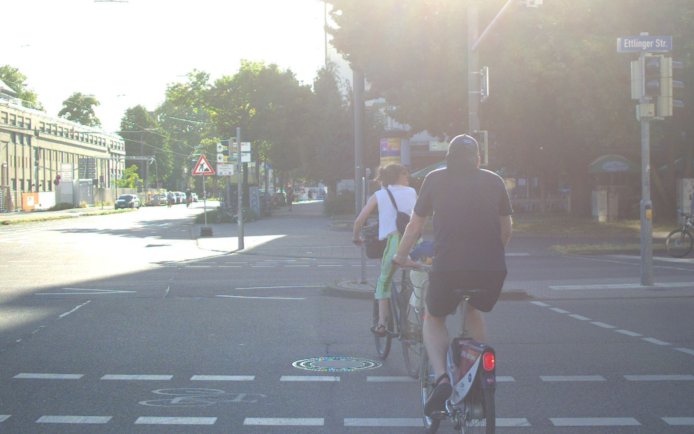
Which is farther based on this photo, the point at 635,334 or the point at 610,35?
the point at 610,35

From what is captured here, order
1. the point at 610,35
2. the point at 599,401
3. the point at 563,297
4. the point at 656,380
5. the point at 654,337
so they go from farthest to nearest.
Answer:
1. the point at 610,35
2. the point at 563,297
3. the point at 654,337
4. the point at 656,380
5. the point at 599,401

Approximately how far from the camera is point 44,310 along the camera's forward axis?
15.1 meters

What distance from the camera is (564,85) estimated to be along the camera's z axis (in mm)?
35411

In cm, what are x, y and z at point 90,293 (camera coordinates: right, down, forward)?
(-364, 108, 1787)

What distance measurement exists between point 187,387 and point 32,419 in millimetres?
1693

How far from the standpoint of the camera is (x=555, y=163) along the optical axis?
40.5m

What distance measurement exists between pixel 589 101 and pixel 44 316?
24129 millimetres

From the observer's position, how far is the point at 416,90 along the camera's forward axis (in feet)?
124

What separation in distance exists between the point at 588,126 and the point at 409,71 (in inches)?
243

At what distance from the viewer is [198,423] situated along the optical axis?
830 centimetres

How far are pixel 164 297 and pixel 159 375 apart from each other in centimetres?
702

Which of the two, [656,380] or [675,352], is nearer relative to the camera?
[656,380]

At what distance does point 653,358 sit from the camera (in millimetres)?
11273

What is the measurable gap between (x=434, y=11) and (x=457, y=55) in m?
1.68

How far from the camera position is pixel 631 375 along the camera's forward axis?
33.8 ft

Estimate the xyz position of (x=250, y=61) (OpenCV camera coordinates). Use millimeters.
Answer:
(-5329, -8559, 69731)

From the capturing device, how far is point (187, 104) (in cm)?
7063

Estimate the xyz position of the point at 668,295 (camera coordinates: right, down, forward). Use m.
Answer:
(4.16, 1.01, 16.30)

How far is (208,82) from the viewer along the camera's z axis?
227 feet

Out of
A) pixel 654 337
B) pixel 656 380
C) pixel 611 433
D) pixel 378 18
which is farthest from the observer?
pixel 378 18

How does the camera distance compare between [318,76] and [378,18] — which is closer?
[378,18]

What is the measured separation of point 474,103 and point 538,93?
2.08 m
